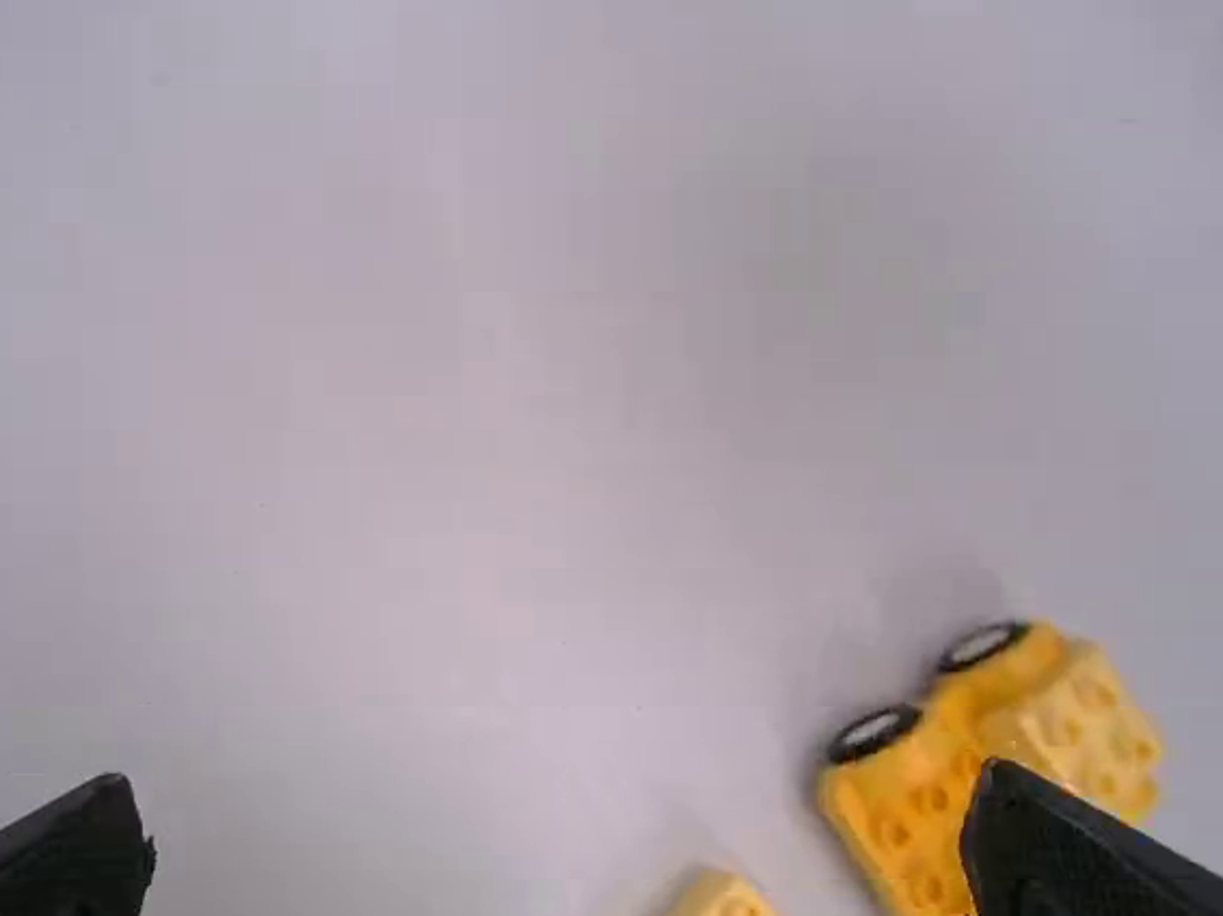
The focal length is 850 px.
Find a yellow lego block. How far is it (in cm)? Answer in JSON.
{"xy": [1077, 726], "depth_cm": 22.3}
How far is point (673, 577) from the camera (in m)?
0.253
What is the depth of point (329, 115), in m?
0.276
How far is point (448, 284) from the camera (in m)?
0.266
